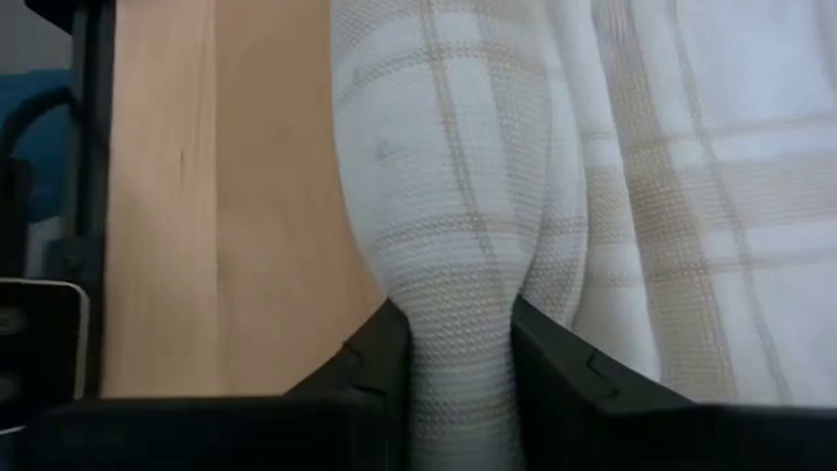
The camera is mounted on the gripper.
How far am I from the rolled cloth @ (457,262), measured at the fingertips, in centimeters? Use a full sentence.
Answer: From the end effector fingertips to the rolled cloth @ (457,262) it is 2.6 centimeters.
